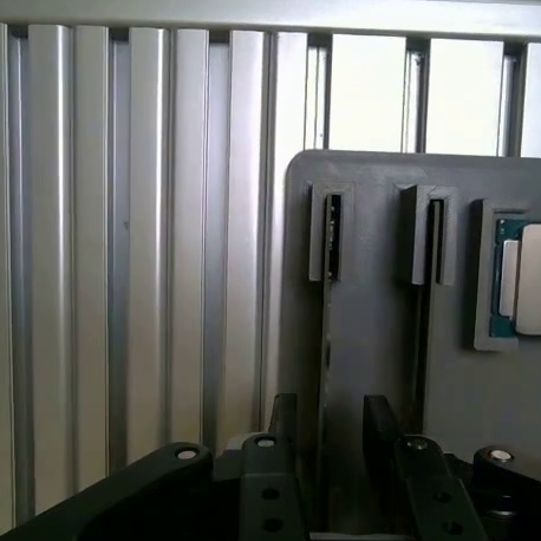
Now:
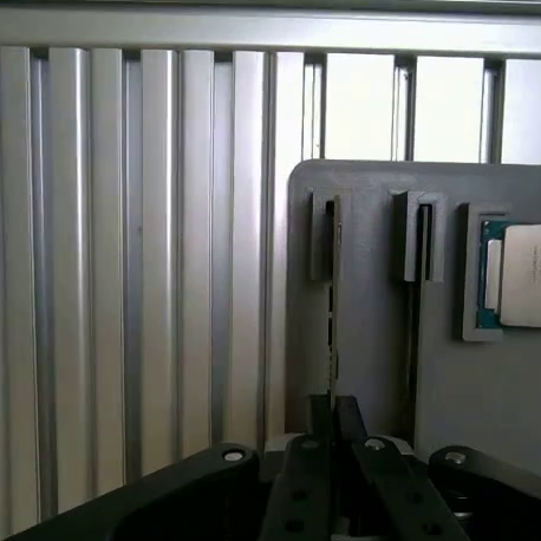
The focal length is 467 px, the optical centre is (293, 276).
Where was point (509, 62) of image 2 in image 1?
[531, 46]
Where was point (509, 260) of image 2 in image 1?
[527, 262]
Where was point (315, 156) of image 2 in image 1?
[318, 146]
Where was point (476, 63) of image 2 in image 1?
[495, 47]
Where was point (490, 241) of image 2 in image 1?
[506, 241]
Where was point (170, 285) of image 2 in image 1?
[158, 282]
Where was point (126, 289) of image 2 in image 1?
[111, 287]
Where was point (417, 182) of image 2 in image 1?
[427, 176]
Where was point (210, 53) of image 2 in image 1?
[205, 33]
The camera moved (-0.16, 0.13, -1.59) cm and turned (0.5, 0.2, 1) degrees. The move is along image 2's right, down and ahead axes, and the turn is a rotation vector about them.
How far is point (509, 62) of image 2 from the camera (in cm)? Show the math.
Match in image 1: (531, 46)
Lens distortion: small
Without the rotation = (531, 46) rotated by (-0.5, -0.2, -1) degrees = (524, 47)
Shift in x = 524 - 509 = 15 px
Pixels from centre = 524 - 293 = 231 px
Depth = (focal length * move right - pixels from centre * move ahead) / shift = (467 * (-0.16) - 231 * (-1.59)) / 15 = (-74.72 - (-367.29)) / 15 = 292.57 / 15 = 19.5 cm
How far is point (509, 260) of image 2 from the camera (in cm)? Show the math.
Match in image 1: (527, 262)
Lens distortion: small
Without the rotation = (527, 262) rotated by (-0.5, -0.2, -1) degrees = (525, 262)
Shift in x = 525 - 509 = 16 px
Pixels from centre = 525 - 293 = 232 px
Depth = (focal length * move right - pixels from centre * move ahead) / shift = (467 * (-0.16) - 232 * (-1.59)) / 16 = (-74.72 - (-368.88)) / 16 = 294.16 / 16 = 18.4 cm
